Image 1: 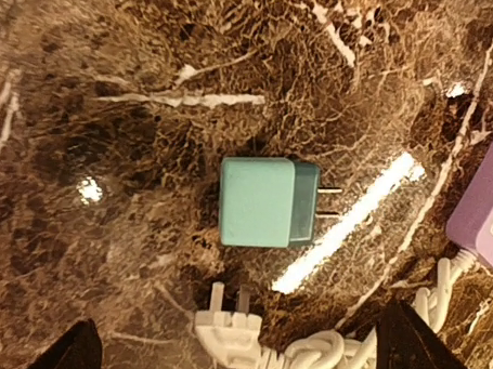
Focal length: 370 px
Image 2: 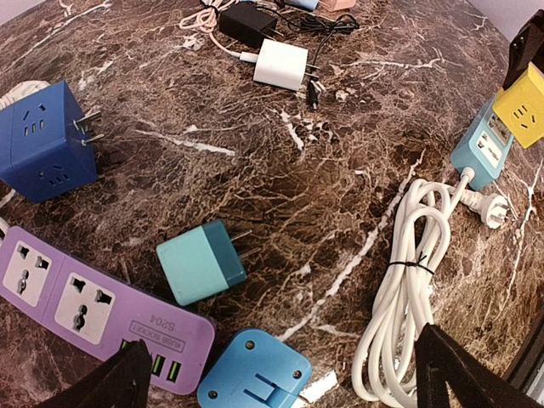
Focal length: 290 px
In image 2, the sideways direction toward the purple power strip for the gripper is left.
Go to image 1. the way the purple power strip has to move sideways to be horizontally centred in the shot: left.
